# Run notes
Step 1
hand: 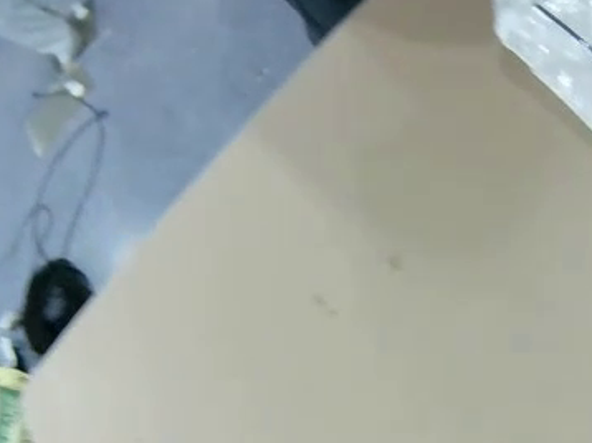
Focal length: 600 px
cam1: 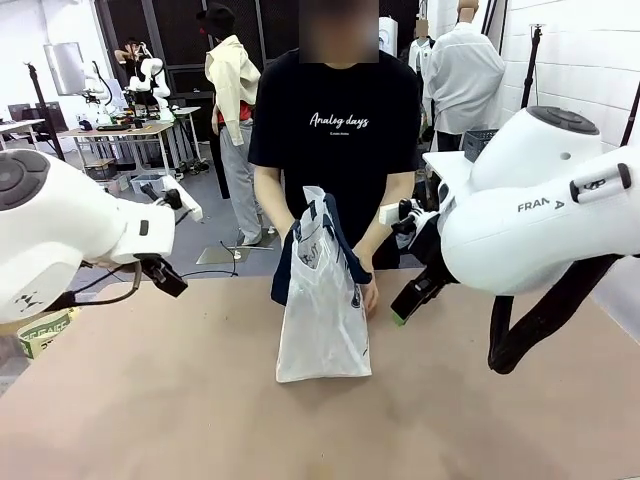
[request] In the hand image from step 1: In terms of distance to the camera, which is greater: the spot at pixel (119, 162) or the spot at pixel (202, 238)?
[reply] spot at pixel (119, 162)
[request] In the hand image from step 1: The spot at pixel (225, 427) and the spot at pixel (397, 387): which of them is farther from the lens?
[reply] spot at pixel (225, 427)
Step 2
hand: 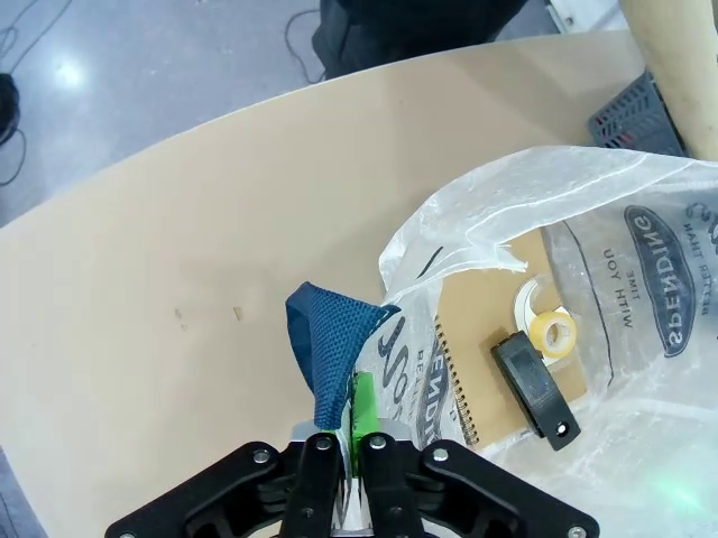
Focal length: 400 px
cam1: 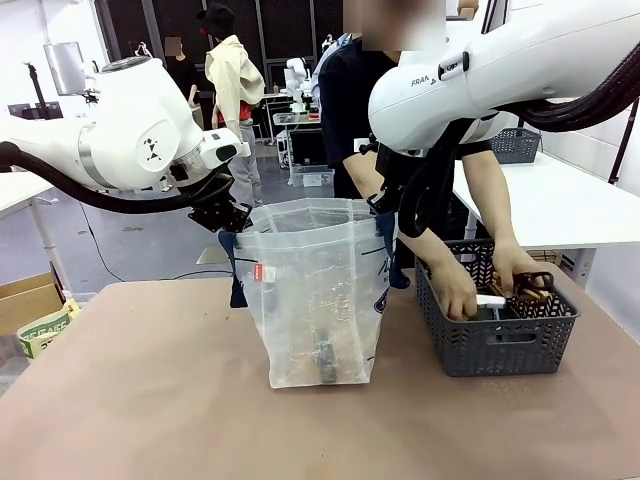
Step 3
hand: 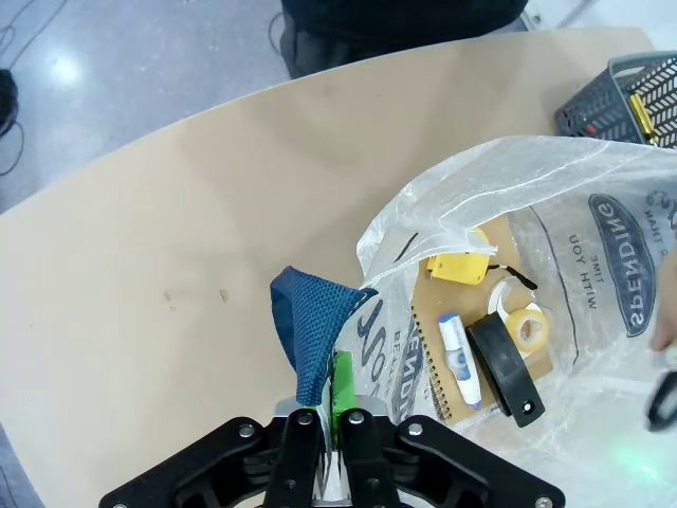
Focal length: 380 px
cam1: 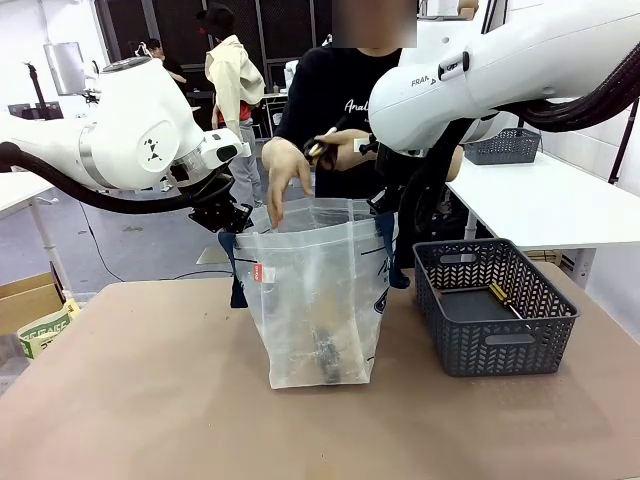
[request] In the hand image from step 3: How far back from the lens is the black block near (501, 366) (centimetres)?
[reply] 30.1
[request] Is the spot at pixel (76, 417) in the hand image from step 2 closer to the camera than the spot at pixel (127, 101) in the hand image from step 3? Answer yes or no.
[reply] yes
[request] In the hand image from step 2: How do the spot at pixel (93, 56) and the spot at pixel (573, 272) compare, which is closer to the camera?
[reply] spot at pixel (573, 272)
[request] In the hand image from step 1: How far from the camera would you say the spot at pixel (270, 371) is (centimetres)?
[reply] 40.7
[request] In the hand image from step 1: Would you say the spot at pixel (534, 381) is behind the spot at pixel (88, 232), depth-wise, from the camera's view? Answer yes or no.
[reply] no
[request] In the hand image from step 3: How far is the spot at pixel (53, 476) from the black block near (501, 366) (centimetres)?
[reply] 53.7
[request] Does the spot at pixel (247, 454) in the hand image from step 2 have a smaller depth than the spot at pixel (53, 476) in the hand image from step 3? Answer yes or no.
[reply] yes
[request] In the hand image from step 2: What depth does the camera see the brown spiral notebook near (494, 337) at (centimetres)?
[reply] 31.5
